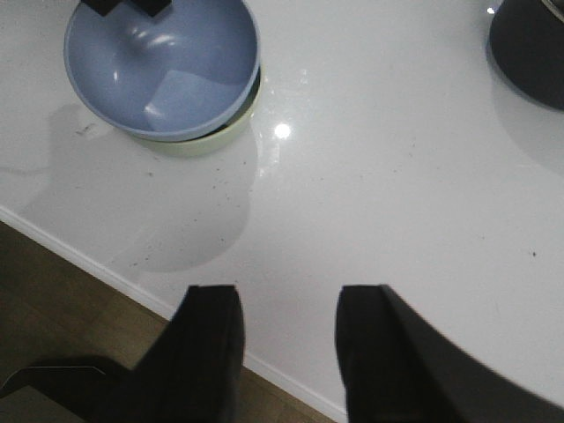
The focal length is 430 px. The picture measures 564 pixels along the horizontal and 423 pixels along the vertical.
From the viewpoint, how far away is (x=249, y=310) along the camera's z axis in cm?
33.5

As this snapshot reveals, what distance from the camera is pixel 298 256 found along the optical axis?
0.354 meters

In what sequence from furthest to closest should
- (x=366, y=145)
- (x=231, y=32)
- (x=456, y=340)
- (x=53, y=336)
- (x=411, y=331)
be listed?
(x=53, y=336), (x=366, y=145), (x=231, y=32), (x=456, y=340), (x=411, y=331)

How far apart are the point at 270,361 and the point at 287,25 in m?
0.330

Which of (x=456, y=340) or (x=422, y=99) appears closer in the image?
(x=456, y=340)

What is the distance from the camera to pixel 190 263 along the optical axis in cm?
34.6

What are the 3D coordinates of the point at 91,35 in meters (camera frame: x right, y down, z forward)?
(-0.138, -0.121, 0.321)

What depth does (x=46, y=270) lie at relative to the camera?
110.2 cm

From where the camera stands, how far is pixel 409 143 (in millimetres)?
404

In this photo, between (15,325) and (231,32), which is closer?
(231,32)

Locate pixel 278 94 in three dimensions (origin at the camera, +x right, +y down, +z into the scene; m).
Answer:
(-0.001, -0.102, 0.417)

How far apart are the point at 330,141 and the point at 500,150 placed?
159 mm

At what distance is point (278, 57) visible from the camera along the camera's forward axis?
1.431 feet

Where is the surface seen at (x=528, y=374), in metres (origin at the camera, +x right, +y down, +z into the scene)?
(0.187, 0.130, 0.329)

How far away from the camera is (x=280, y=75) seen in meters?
0.427

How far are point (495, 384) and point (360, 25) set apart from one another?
447 mm

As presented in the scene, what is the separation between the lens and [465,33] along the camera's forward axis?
0.464 metres

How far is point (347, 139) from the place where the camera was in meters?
0.402

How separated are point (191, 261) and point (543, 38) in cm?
35.6

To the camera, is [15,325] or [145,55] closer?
[145,55]

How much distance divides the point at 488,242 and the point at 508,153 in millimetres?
94

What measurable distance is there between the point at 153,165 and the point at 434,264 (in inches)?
9.92

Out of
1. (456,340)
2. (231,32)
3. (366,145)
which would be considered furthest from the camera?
(366,145)
